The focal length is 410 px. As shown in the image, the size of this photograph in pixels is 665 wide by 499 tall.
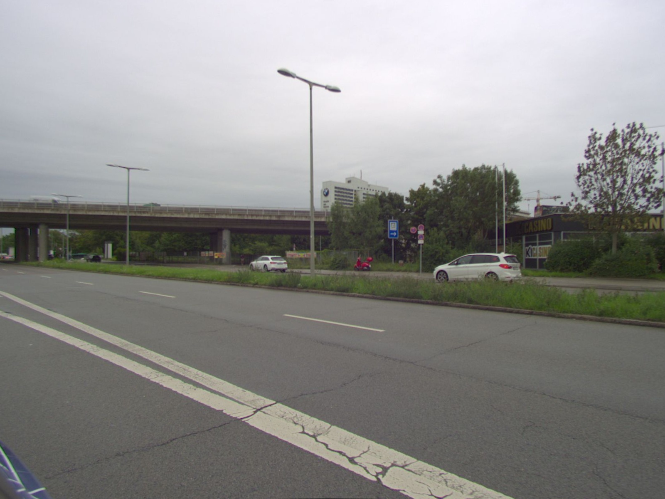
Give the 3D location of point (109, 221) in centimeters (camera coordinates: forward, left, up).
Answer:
(6307, 3402, 414)

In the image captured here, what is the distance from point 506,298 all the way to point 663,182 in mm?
19516

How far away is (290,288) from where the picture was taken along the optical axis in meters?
15.5

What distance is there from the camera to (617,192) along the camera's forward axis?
2330cm

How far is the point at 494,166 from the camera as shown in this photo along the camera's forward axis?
118 feet

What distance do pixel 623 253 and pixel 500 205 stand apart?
37.1 ft

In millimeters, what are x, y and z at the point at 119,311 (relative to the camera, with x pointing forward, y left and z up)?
(10722, 5512, -1561)

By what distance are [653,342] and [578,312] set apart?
2.02 m

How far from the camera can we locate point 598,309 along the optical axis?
861 cm

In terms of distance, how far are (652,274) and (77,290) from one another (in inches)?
1092

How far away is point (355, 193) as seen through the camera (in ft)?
124

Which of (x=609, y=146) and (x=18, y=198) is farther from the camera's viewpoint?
(x=18, y=198)

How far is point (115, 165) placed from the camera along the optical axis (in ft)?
110

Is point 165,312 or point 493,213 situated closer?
point 165,312

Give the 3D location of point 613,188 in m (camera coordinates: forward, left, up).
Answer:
(25.68, -17.41, 3.67)

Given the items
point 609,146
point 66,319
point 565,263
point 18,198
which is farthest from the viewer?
point 18,198

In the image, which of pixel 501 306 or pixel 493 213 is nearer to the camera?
pixel 501 306

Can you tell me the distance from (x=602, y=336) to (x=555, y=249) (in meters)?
21.4

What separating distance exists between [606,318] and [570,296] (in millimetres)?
2197

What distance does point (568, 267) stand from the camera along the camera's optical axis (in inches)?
994

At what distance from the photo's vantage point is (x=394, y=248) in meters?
44.3

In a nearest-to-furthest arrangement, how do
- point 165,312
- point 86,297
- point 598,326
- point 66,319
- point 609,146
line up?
point 598,326, point 66,319, point 165,312, point 86,297, point 609,146

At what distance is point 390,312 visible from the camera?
9925 mm
